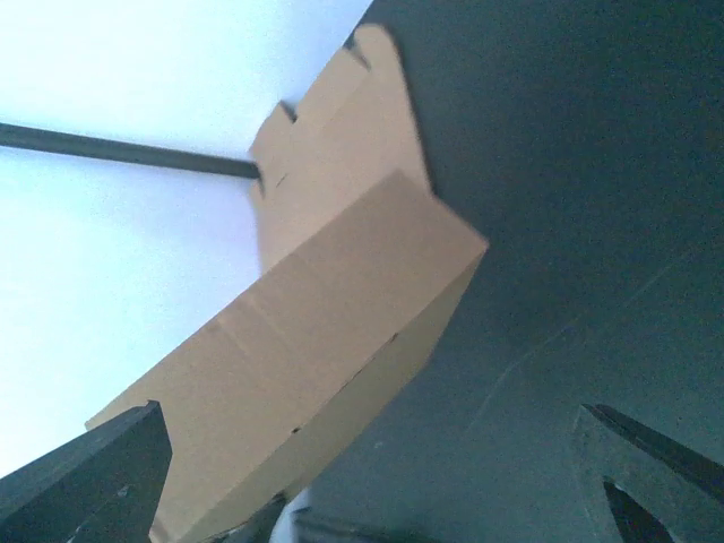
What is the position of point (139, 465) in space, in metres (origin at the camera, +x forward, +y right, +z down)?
(0.084, -0.042, 0.037)

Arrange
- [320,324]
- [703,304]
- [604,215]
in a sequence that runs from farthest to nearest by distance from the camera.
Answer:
[604,215] > [703,304] > [320,324]

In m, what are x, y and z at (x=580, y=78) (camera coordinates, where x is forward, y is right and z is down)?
(0.372, 0.190, -0.165)

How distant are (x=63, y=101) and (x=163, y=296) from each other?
1.242 feet

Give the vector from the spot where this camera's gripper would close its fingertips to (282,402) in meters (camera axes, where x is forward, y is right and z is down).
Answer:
(0.089, -0.034, 0.021)

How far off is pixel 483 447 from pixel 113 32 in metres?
0.749

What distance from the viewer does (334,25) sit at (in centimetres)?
70.1

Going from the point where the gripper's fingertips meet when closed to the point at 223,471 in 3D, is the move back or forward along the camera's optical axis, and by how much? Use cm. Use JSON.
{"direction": "forward", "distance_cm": 7.9}

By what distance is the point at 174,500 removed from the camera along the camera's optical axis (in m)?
0.170

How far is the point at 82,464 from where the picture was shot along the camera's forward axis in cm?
6.8

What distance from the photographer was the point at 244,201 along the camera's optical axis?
3.332 feet

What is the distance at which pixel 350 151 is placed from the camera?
67.1 centimetres

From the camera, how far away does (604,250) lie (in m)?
0.354

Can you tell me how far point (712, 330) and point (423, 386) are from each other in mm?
303

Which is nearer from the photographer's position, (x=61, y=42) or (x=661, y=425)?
(x=661, y=425)

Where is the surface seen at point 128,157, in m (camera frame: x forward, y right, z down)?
(0.884, -0.461, -0.232)

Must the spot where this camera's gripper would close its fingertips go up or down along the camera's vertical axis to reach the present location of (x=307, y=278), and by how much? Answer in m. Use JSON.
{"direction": "up", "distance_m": 0.031}

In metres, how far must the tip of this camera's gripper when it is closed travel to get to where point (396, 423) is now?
0.511

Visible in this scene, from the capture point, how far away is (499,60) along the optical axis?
1.456ft

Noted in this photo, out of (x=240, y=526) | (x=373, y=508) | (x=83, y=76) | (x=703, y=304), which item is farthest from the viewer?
(x=83, y=76)

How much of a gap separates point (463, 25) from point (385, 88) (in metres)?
0.136

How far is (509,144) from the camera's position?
433 millimetres

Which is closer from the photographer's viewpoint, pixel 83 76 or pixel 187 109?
pixel 83 76

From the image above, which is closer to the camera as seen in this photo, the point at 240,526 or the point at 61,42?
the point at 240,526

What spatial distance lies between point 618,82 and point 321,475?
2.251 feet

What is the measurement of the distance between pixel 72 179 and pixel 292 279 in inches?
32.68

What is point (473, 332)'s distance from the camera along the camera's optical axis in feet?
1.541
